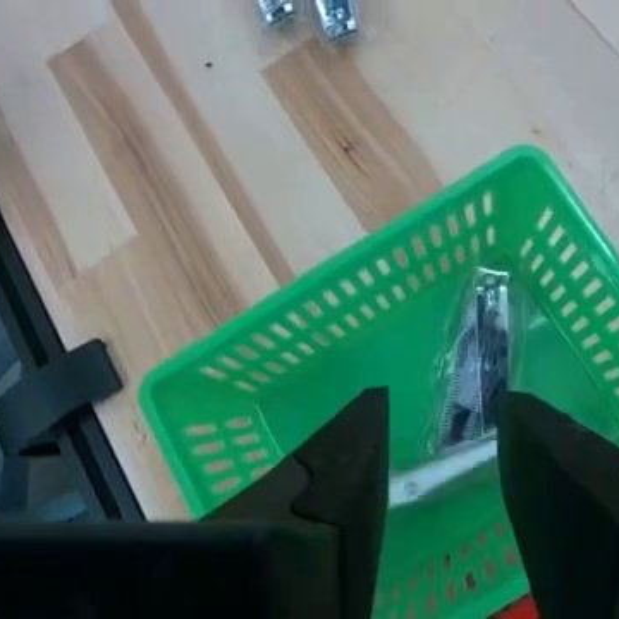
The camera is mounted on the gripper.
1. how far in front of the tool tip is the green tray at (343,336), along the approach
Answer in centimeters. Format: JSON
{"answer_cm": 10.8}
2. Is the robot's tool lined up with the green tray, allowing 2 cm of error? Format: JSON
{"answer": false}
